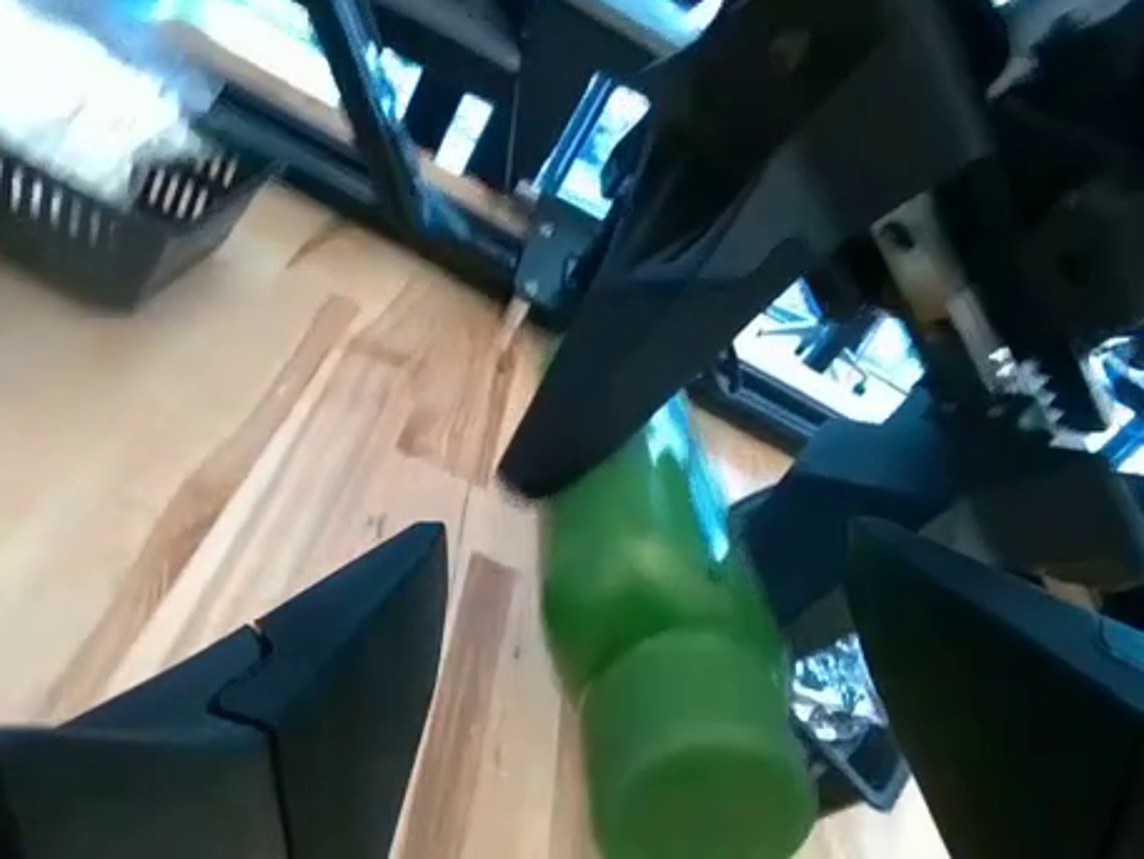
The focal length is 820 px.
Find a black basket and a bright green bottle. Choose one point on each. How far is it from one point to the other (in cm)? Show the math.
Black basket: at (103, 249), depth ≈ 29.6 cm
Bright green bottle: at (659, 622), depth ≈ 8.7 cm
Difference in the image plane ≈ 20.2 cm
Depth difference = 29.6 - 8.7 = 20.9 cm
Distance = √(difference in the image plane² + depth difference²) = √(20.2² + 20.9²) = 29.1 cm
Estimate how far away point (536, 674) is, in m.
0.290
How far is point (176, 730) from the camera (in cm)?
5.6
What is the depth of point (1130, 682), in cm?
6.3
